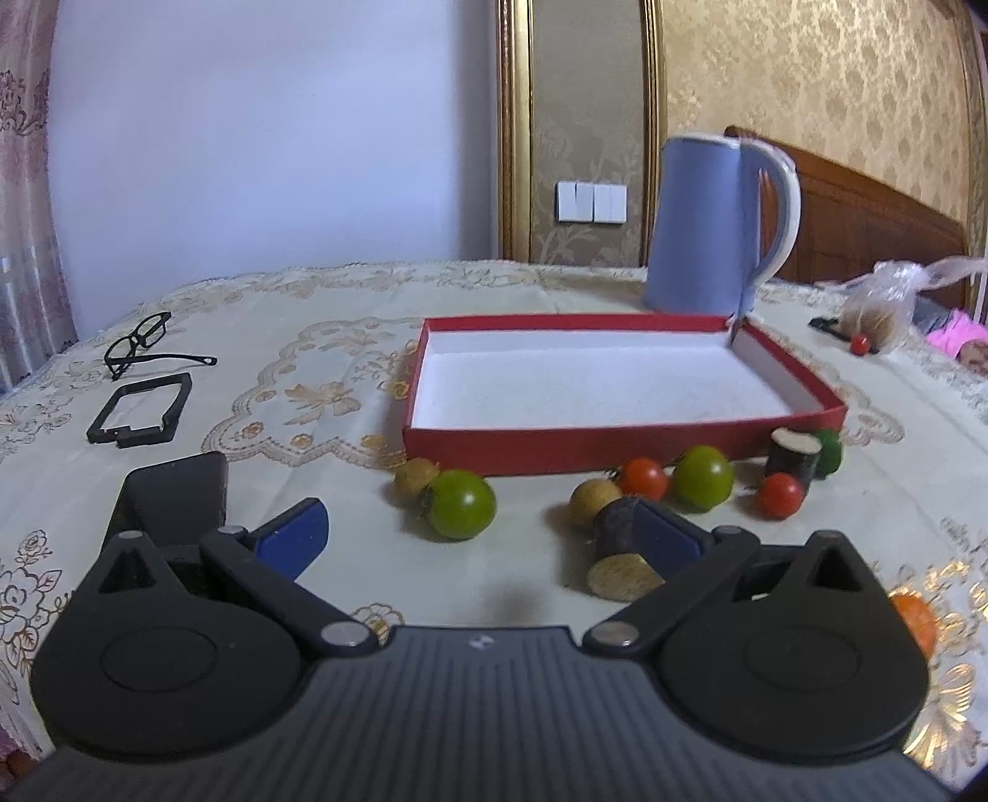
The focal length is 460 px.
<question>Would moving the gripper rightward in the image take it from the small red tomato at (780, 494) toward the smooth round green tomato at (461, 505)?
1: yes
2: no</question>
<answer>2</answer>
<question>From the camera, which is not to the left of the other, the smooth round green tomato at (461, 505) or the small red tomato at (780, 494)?
1: the small red tomato
2: the smooth round green tomato</question>
<answer>1</answer>
